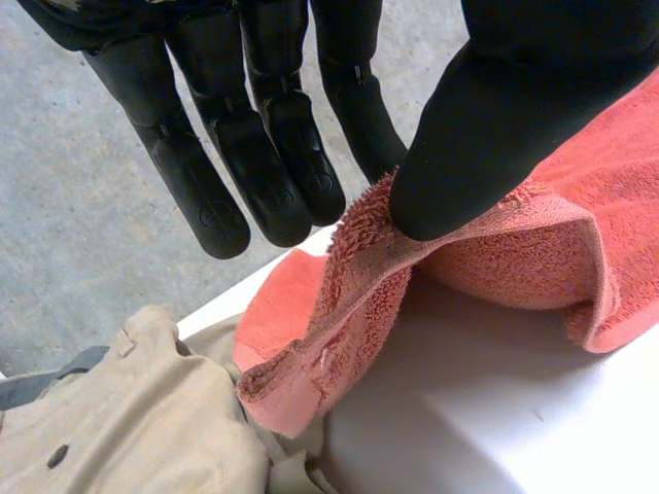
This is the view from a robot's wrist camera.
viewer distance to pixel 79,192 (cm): 55.9
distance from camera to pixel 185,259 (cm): 61.9
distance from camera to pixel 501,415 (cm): 18.9
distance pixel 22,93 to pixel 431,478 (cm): 64.1
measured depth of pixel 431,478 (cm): 17.9
